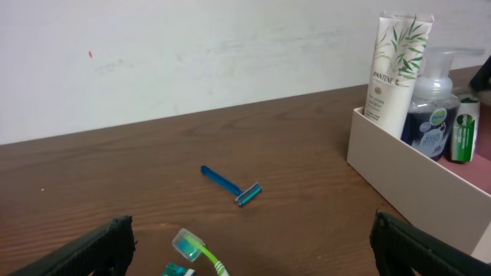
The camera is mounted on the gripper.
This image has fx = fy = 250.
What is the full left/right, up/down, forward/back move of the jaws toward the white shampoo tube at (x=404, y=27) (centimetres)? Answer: 16.6 right; 6.2 up; 21.5 forward
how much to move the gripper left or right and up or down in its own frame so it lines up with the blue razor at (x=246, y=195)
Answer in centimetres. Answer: 0.1 left; 14.6 down
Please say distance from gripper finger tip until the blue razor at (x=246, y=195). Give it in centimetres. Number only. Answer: 24.6
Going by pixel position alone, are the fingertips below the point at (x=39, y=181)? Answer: yes
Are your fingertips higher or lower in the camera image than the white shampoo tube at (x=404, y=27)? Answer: lower
